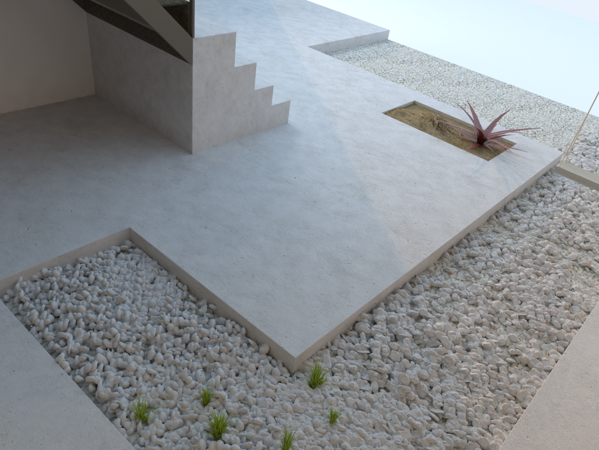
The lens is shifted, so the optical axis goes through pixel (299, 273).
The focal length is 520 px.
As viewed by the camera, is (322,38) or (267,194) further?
(322,38)

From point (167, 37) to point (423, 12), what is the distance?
10064 millimetres

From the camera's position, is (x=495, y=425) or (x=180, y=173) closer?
(x=495, y=425)

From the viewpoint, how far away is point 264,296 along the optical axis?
2457 mm

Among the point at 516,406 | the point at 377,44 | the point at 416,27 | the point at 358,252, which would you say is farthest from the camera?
the point at 416,27

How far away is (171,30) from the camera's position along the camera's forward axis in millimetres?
2829

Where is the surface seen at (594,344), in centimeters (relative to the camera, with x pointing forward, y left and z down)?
(261, -149, 35)

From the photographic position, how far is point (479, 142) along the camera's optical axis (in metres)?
4.24

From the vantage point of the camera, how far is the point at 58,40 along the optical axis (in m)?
3.52

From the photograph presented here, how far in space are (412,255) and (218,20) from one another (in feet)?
14.4

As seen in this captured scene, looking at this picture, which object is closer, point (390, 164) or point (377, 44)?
point (390, 164)

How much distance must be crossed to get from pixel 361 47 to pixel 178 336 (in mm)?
5112

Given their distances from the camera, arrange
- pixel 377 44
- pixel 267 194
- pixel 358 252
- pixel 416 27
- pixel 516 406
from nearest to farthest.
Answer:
pixel 516 406 → pixel 358 252 → pixel 267 194 → pixel 377 44 → pixel 416 27

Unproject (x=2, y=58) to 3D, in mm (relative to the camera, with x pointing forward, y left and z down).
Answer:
(3325, 1911, -1386)

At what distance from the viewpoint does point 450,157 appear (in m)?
3.93

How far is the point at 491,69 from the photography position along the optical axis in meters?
8.56

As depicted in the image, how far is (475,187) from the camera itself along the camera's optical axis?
142 inches

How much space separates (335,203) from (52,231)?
1.60 meters

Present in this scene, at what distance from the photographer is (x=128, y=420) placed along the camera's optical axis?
1969mm

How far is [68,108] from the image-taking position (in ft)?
12.1

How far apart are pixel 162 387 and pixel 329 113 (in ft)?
9.63

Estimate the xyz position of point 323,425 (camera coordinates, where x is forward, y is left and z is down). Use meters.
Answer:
(2.04, -0.10, 0.60)

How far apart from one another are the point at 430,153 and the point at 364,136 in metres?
0.52
